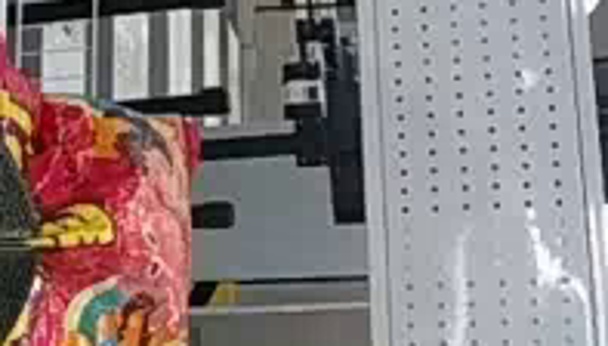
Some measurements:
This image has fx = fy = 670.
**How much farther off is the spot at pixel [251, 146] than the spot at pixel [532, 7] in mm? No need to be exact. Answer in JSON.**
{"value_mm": 954}

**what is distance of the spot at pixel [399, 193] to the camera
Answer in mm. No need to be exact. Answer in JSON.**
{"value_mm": 578}

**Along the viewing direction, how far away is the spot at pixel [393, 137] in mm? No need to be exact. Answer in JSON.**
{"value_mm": 590}

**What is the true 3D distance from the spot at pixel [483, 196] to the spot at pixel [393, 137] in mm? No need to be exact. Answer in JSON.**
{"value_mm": 90}

